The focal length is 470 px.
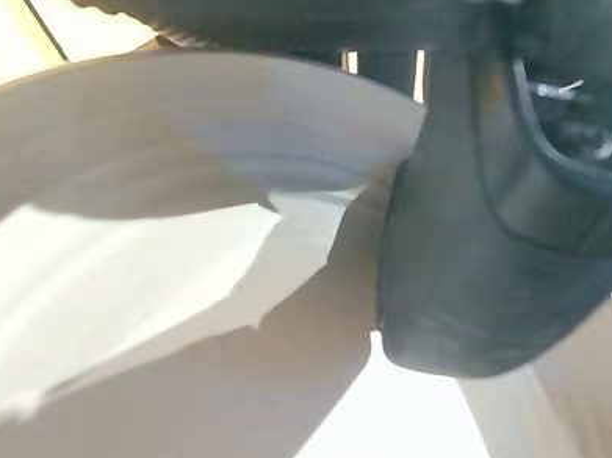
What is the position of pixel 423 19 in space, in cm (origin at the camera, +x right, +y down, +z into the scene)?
(1.5, -2.7, 5.8)

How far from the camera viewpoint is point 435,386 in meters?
0.11

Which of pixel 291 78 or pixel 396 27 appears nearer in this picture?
pixel 396 27

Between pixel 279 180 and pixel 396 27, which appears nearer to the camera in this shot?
pixel 396 27

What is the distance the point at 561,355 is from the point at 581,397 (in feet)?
0.03

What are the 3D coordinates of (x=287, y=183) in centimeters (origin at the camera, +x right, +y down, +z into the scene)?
(-0.4, -1.0, 10.7)

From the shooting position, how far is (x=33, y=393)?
0.312 feet

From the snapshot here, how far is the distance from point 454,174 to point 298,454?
7.0 centimetres

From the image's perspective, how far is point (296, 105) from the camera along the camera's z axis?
9.4 centimetres

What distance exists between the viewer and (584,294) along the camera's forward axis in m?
0.06

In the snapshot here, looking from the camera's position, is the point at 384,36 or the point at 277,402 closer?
the point at 384,36

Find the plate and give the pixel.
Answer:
[141,316]

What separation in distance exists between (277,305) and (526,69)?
7.4cm

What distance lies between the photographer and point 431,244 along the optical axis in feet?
0.22

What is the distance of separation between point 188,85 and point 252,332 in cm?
5.2

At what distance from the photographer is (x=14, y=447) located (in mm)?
93

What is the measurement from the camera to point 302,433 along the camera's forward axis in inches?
4.04

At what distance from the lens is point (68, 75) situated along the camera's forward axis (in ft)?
0.27
